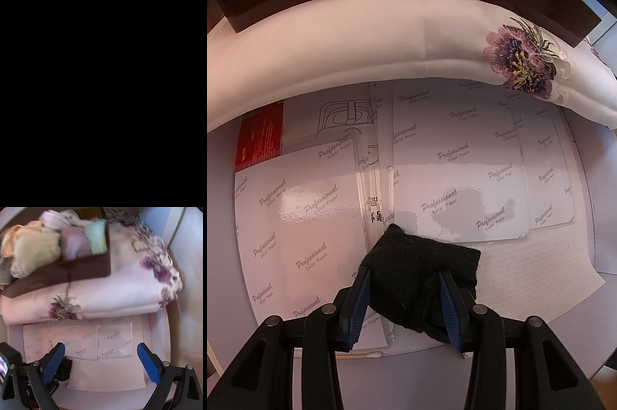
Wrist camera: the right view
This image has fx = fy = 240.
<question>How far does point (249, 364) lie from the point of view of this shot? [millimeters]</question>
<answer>40 mm.</answer>
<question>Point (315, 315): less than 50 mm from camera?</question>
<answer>Nope.</answer>
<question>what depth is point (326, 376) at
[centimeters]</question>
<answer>4.1 cm.</answer>
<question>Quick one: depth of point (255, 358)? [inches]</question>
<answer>1.7 in.</answer>
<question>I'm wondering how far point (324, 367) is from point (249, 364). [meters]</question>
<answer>0.026 m.</answer>
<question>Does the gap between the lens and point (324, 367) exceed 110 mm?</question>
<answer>Nope.</answer>
